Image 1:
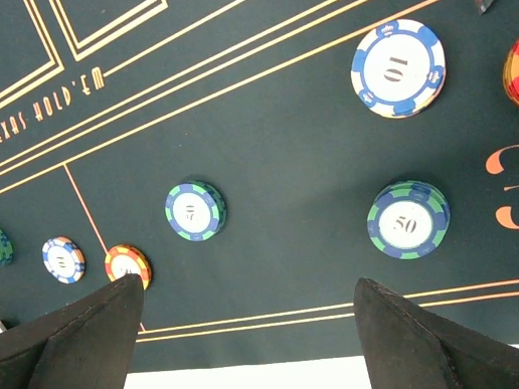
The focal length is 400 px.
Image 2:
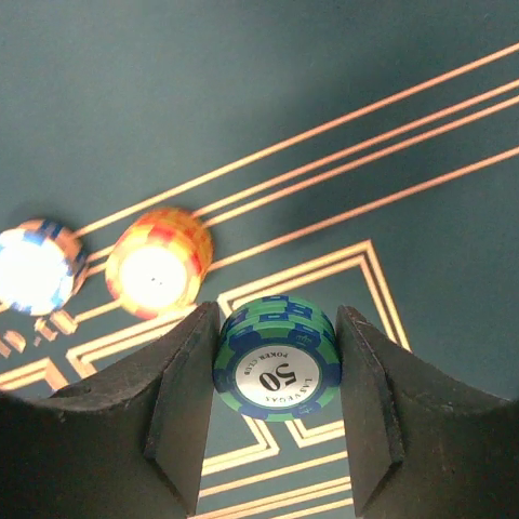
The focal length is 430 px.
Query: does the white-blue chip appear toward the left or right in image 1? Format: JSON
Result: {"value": "right"}
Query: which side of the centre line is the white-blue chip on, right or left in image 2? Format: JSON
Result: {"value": "left"}
